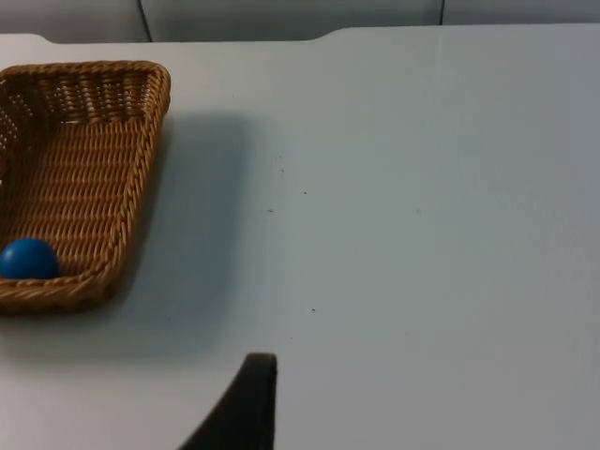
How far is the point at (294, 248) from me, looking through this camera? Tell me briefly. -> 19.5 in from the camera.
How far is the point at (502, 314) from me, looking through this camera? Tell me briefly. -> 17.1 in from the camera.
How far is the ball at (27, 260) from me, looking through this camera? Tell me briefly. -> 17.9 in from the camera.
